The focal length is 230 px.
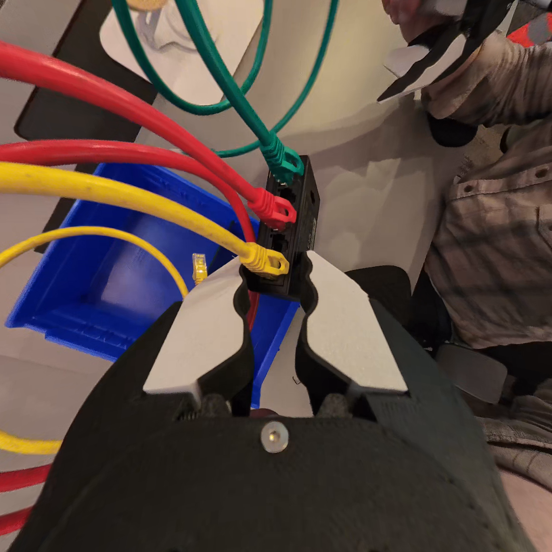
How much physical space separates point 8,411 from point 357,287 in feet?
1.547

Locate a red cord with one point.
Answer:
[273, 209]

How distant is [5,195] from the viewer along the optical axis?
0.294 meters

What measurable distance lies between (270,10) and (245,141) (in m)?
0.200

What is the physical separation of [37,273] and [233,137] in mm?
314

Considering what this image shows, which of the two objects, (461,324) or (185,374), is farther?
(461,324)

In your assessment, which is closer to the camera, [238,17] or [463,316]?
[238,17]

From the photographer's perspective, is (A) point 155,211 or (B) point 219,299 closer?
(A) point 155,211

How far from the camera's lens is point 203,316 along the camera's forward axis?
0.276 feet

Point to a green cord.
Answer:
(281, 159)

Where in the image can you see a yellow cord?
[262,262]

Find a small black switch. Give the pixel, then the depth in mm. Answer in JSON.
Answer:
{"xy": [301, 215], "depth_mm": 131}

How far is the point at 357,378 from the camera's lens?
0.211 ft

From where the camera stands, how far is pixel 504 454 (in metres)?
0.298

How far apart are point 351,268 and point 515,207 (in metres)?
0.285

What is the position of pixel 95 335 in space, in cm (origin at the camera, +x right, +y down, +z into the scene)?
(-21.1, 6.9, 27.1)

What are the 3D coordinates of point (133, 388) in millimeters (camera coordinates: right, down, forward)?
(-38, 30, 62)

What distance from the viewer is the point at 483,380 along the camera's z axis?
1.685 ft

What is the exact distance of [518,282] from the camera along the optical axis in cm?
42.5

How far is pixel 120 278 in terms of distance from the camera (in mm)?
335

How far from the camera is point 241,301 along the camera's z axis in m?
0.099
